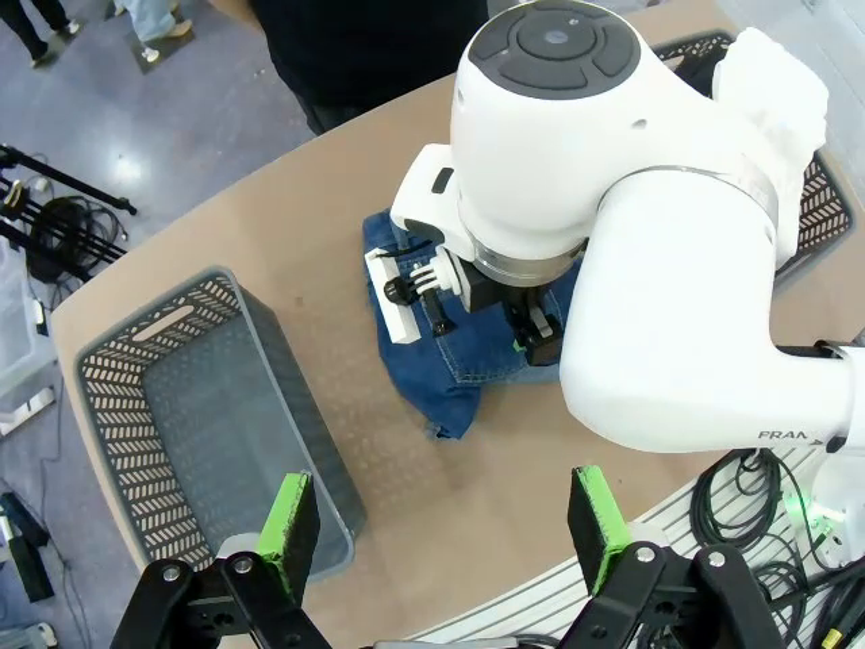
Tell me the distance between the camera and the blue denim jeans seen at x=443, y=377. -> Its depth is about 18.7 inches.
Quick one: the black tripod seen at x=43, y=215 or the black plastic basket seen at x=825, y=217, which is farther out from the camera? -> The black tripod is further away.
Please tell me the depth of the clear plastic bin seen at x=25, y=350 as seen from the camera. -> The depth is 56.5 inches.
